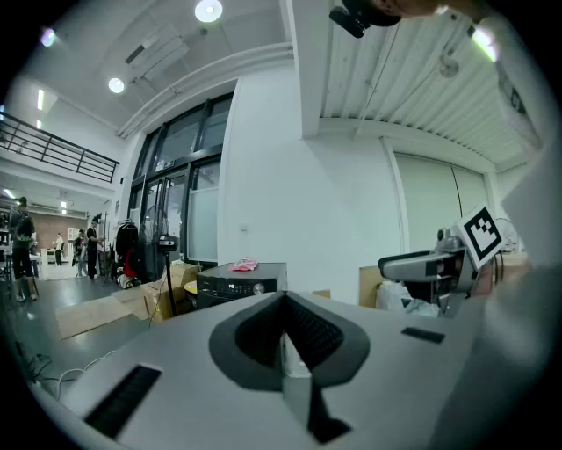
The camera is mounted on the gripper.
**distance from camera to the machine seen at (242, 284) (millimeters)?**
742 mm

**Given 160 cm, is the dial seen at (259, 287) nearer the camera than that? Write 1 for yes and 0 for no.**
1

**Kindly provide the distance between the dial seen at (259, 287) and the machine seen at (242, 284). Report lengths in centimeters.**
10.7 cm

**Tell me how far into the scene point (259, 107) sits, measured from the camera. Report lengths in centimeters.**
170.5 cm

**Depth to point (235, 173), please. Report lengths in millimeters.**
1656 mm

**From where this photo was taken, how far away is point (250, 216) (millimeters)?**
1580 mm

